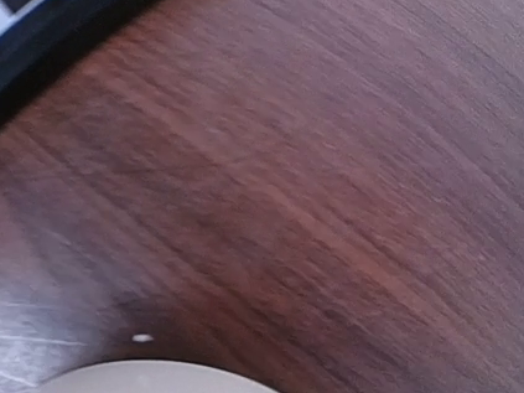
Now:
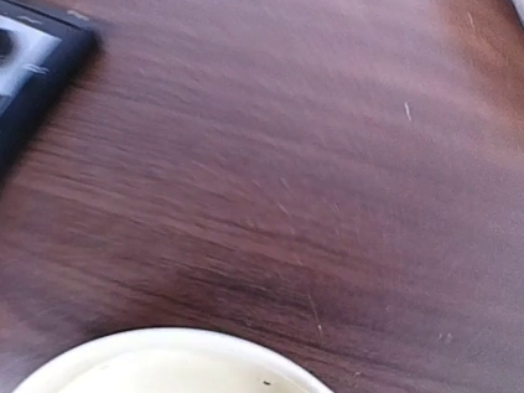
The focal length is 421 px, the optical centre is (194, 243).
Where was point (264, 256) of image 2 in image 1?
[380, 286]
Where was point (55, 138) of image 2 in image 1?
[157, 29]
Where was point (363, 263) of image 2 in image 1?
[482, 337]
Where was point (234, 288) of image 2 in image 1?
[328, 314]
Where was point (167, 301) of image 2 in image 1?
[237, 301]
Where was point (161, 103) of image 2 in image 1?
[314, 34]
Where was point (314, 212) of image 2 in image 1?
[455, 253]
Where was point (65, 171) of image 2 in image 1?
[156, 77]
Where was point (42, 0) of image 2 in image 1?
out of view
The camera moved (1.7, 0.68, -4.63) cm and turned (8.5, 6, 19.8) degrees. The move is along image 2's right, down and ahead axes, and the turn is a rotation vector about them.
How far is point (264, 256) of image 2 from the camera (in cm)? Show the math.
Match in image 1: (380, 286)
Lens distortion: too large to triangulate
Depth by eye ≈ 15.6 cm
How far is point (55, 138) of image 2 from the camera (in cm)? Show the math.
Match in image 1: (157, 29)
Lens distortion: too large to triangulate
Depth by eye ≈ 16.3 cm
